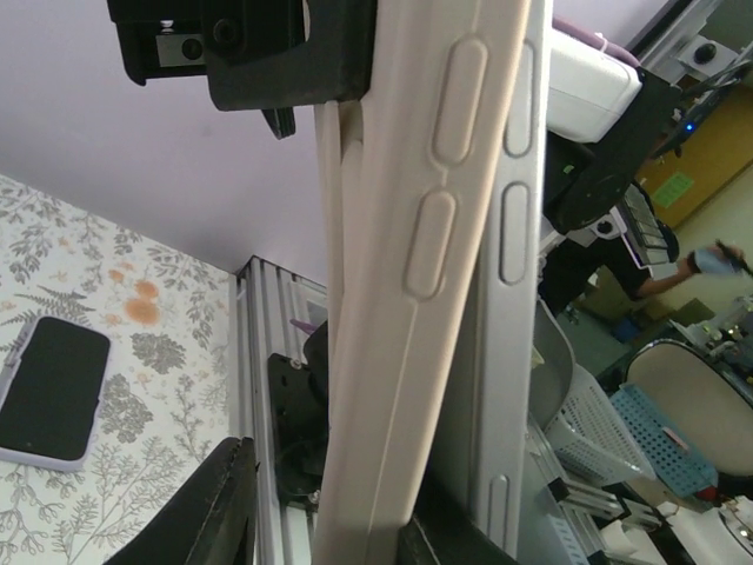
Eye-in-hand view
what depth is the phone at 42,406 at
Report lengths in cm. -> 41 centimeters
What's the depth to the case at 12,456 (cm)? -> 38 centimeters
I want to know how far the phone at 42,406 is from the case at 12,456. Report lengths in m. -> 0.05 meters
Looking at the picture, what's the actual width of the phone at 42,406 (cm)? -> 8 centimeters
